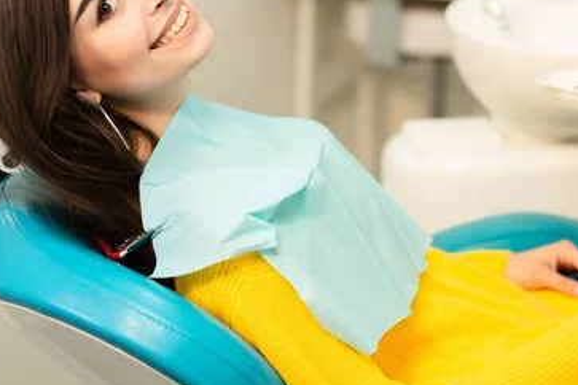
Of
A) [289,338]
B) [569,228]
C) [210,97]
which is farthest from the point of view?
[210,97]

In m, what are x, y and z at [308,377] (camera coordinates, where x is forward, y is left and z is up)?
(1.05, -0.02, -0.16)

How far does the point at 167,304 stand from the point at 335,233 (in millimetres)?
208

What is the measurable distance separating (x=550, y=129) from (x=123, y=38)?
2.69ft

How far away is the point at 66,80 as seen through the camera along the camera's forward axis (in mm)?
1078

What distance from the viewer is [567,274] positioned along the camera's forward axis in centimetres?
147

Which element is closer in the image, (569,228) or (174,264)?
(174,264)

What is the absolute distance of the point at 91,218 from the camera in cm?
117

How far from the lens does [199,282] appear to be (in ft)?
3.54

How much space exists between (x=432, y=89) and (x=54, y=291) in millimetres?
1898

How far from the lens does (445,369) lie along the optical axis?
1193mm

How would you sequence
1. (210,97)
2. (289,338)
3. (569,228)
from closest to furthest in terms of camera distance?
(289,338) → (569,228) → (210,97)

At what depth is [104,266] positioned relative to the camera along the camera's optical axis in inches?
41.5

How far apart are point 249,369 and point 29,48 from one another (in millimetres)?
349

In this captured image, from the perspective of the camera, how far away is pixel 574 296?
4.51 ft

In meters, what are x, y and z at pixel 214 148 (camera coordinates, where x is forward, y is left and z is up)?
(1.20, 0.08, 0.04)

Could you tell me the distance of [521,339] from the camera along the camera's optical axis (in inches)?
48.1

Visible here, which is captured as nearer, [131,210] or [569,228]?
[131,210]

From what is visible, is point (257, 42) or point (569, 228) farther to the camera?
point (257, 42)

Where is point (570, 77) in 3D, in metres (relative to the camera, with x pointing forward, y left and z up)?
(1.38, -0.33, 0.14)

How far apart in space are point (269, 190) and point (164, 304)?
160 millimetres

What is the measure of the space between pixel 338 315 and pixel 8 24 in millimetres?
395

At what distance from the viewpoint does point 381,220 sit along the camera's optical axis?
1.27m
